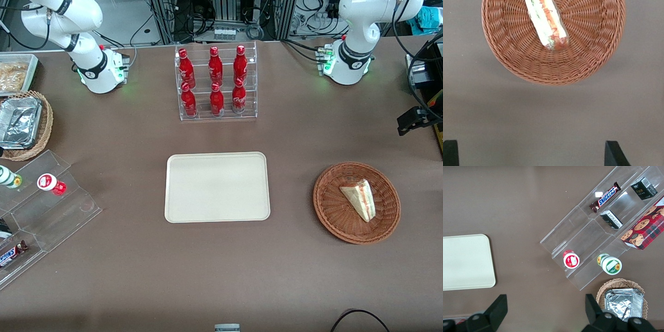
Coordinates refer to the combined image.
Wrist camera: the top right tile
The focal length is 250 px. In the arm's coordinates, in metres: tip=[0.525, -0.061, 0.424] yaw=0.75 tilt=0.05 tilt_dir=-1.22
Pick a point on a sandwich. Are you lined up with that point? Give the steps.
Sandwich: at (544, 15)
Where the gripper would land: (549, 48)
Gap right in the image: about -0.006 m
Gap up in the image: about 0.076 m
Image right, in the arm's axes = (cos(yaw), sin(yaw)) = (cos(0.75), sin(0.75)) = (0.732, 0.682)
Image up, in the arm's axes = (-sin(yaw), cos(yaw)) = (-0.682, 0.732)
Move = gap right * image right + gap up * image up = -0.006 * (0.732, 0.682) + 0.076 * (-0.682, 0.732) = (-0.056, 0.052) m
Target = tip + move = (0.525, -0.061) + (-0.056, 0.052) = (0.469, -0.009) m
Distance to move = sqrt((-0.056)^2 + 0.052^2) = 0.076 m
Lined up (within 0.02 m)? 0.076 >= 0.02, so no
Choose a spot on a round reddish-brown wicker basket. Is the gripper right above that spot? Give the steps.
Round reddish-brown wicker basket: at (602, 49)
Where the gripper would land: (549, 48)
Gap right in the image: about 0.115 m
Gap up in the image: about 0.001 m
Image right, in the arm's axes = (cos(yaw), sin(yaw)) = (cos(0.75), sin(0.75)) = (0.732, 0.682)
Image up, in the arm's axes = (-sin(yaw), cos(yaw)) = (-0.682, 0.732)
Move = gap right * image right + gap up * image up = 0.115 * (0.732, 0.682) + 0.001 * (-0.682, 0.732) = (0.083, 0.079) m
Target = tip + move = (0.525, -0.061) + (0.083, 0.079) = (0.608, 0.018) m
Distance to move = sqrt(0.083^2 + 0.079^2) = 0.115 m
Lined up (within 0.02 m)? 0.115 >= 0.02, so no
